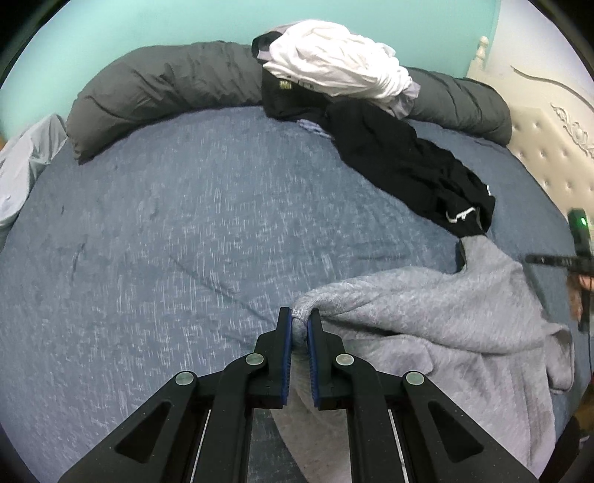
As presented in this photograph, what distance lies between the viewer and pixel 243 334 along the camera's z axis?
0.740 ft

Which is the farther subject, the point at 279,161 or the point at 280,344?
the point at 279,161

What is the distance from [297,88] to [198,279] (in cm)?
48.3

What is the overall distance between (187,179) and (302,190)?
202 millimetres

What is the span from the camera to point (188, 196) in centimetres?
33.0

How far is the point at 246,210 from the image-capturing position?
32.2 cm

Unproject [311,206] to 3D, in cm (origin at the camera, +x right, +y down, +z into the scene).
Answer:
(2.2, -7.1, 33.9)

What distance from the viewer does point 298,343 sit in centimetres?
11.1

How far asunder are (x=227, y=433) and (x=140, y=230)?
33.6 centimetres

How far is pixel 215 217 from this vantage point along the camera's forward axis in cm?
31.1

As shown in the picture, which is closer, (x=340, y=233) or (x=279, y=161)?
(x=340, y=233)

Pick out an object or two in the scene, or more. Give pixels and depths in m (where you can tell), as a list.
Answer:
- blue bedspread (167, 222): 0.299 m
- grey sweater (445, 319)

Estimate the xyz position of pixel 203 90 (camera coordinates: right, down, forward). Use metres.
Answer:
(-0.234, -0.408, 0.431)

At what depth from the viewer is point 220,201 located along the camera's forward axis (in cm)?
32.9

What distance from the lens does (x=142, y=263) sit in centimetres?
25.7

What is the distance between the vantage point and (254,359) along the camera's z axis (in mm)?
76

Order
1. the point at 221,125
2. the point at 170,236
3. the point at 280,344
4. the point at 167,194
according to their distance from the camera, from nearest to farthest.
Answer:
the point at 280,344, the point at 170,236, the point at 167,194, the point at 221,125

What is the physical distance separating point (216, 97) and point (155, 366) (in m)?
0.591
